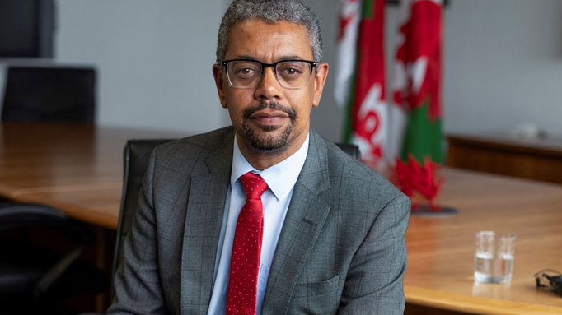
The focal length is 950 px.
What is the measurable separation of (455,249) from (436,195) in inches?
27.9

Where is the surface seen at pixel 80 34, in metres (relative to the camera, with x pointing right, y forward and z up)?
(-1.61, 7.63, 0.99)

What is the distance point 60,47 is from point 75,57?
149mm

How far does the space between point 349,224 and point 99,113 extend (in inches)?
250

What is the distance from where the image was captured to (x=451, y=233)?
2.62 m

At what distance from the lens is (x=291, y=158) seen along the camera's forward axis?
1864 mm

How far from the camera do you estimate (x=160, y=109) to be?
8.31 meters

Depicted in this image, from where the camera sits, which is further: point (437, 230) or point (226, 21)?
point (437, 230)

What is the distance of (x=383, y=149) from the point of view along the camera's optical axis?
5558 millimetres

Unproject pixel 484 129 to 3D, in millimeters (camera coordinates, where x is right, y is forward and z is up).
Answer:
(1388, 6482, 191)

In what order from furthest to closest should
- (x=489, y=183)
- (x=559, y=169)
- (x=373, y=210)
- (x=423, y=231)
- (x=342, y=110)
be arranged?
(x=342, y=110) → (x=559, y=169) → (x=489, y=183) → (x=423, y=231) → (x=373, y=210)

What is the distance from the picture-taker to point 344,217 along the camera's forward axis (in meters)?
1.79

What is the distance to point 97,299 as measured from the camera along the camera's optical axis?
11.4 ft

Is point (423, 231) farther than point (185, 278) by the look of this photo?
Yes

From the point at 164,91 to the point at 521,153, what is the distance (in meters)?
3.82

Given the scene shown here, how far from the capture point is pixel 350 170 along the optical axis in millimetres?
1867

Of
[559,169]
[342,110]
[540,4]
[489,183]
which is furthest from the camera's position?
[342,110]

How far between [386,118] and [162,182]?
12.5 ft

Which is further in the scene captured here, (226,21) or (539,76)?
(539,76)

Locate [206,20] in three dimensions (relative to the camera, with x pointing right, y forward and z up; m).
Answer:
(-0.67, 8.49, 1.22)

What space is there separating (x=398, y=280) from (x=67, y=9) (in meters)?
6.23

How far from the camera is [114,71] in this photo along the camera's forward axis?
312 inches

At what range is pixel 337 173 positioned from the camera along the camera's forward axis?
1.87m
